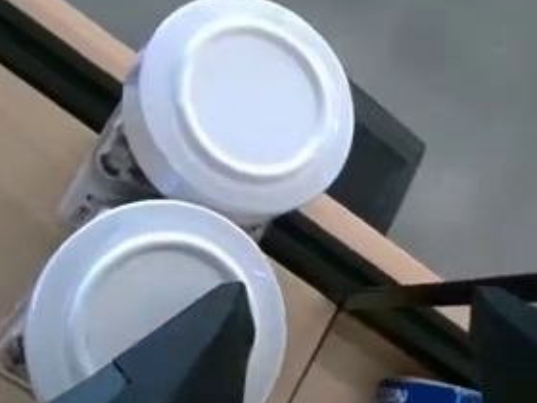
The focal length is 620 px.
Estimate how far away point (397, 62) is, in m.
1.37
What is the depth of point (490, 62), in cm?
148.9
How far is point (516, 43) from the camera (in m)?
1.54
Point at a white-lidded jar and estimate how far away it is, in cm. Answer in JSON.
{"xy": [225, 137], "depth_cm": 11.6}
